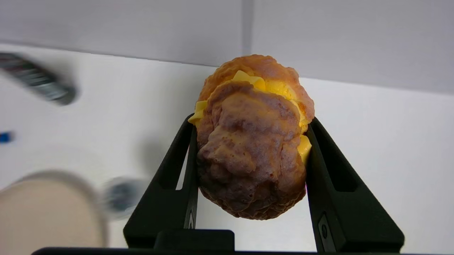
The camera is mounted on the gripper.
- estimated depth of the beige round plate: 352mm.
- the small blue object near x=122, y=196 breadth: 43mm.
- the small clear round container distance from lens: 360mm.
